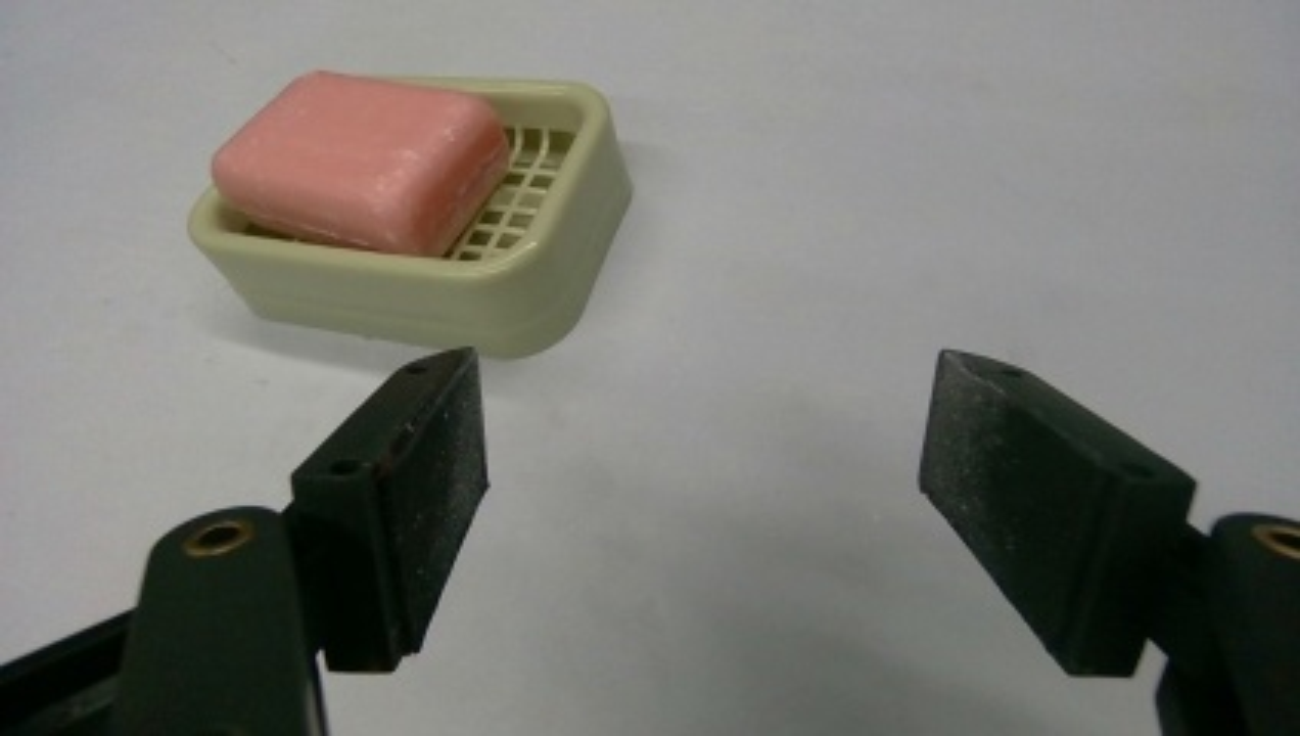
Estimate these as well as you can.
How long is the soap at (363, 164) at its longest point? 3.2 in
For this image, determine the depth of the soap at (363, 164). 7.2 in
